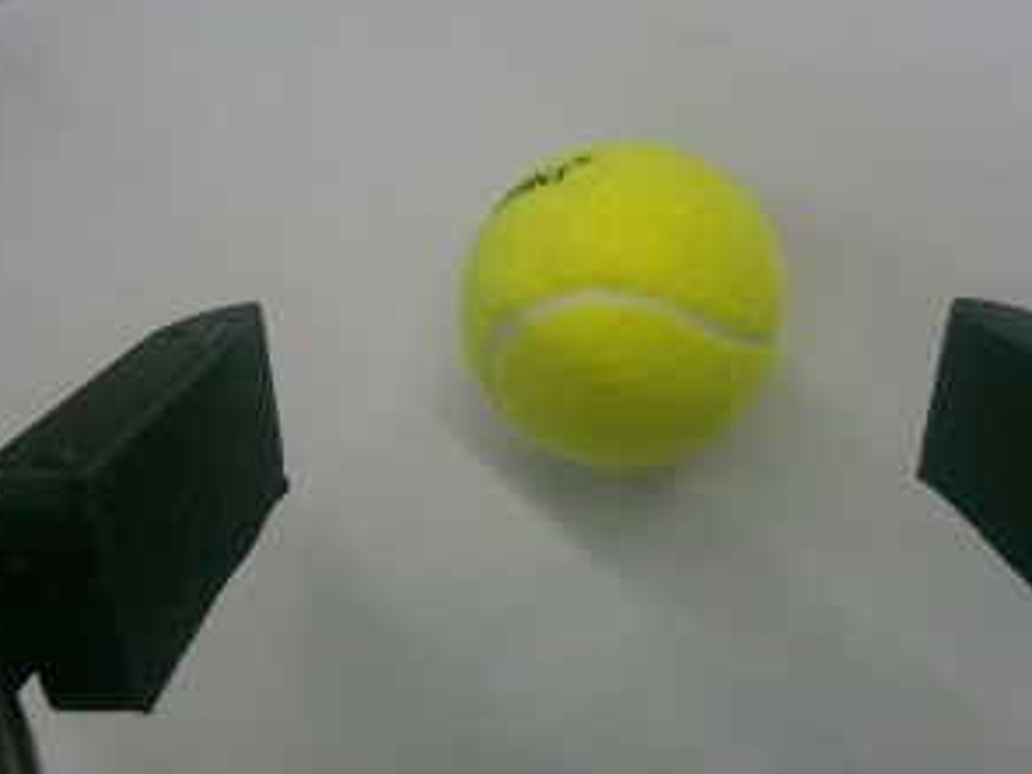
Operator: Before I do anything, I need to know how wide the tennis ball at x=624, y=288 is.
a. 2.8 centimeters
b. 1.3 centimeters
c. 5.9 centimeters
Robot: c
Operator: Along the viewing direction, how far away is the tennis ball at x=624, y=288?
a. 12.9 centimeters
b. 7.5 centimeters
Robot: a
